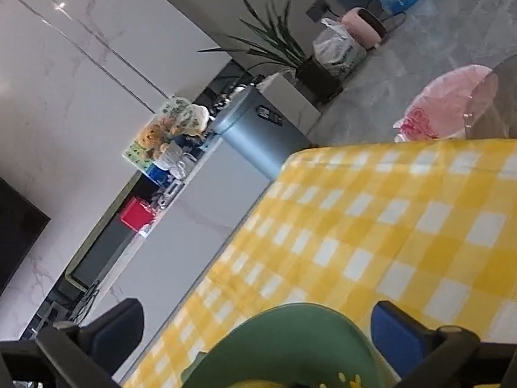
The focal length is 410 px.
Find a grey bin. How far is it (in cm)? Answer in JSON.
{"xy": [251, 124], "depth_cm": 152.5}
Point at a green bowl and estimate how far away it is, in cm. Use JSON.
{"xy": [292, 344], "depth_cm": 25.9}
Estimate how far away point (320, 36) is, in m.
1.947
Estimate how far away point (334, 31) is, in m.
1.891
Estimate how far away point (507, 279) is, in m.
0.215
